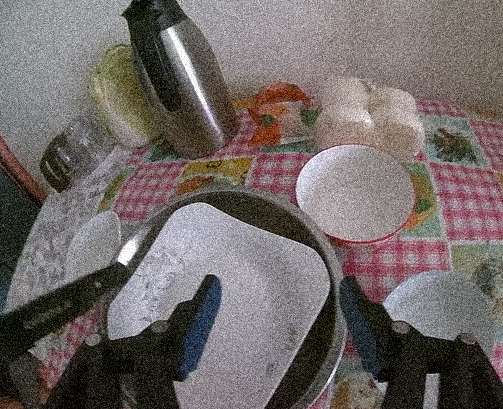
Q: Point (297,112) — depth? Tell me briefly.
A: Depth: 34.2 centimetres.
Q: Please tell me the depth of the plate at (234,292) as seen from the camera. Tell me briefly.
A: Roughly 20.4 centimetres.
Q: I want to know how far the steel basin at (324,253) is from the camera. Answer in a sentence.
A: Its depth is about 17.6 centimetres.
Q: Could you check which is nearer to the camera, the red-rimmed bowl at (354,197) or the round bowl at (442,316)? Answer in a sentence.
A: It's the round bowl.
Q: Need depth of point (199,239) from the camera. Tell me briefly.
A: Approximately 23.2 centimetres.
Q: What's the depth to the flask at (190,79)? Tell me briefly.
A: About 29.6 centimetres.
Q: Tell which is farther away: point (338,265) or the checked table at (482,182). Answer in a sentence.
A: I'd go with the checked table at (482,182).
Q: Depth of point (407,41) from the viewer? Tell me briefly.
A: Depth: 29.7 centimetres.
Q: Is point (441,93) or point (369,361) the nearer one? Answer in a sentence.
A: It looks like point (369,361) is nearer.
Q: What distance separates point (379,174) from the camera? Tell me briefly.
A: Depth: 22.3 centimetres.
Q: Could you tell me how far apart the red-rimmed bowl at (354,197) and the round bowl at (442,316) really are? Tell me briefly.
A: Straight line: 15.9 centimetres.
